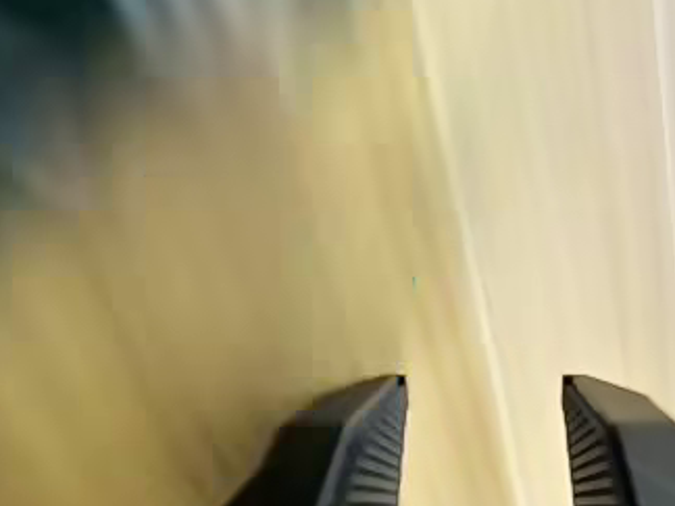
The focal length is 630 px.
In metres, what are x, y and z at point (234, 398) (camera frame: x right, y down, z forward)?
(-0.014, 0.020, 0.085)

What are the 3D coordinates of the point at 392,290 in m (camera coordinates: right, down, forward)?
(0.010, 0.006, 0.110)

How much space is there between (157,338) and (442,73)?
0.072 m

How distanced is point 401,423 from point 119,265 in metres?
0.045

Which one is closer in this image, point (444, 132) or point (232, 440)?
point (232, 440)

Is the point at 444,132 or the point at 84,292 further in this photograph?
the point at 444,132

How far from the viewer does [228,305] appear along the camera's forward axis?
3.38 inches

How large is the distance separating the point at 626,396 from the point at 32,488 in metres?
0.072

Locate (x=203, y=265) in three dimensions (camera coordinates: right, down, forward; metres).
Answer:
(-0.017, 0.002, 0.084)

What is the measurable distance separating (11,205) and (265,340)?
0.109 feet

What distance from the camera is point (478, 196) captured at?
0.421 feet

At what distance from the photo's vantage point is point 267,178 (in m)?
0.091

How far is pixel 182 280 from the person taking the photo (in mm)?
82

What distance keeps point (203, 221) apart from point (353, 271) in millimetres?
28

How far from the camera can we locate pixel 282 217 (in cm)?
9.3

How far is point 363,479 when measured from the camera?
0.233ft

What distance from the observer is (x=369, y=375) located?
104mm

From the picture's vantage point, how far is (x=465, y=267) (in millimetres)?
125

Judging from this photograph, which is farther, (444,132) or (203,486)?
(444,132)

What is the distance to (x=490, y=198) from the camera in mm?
132
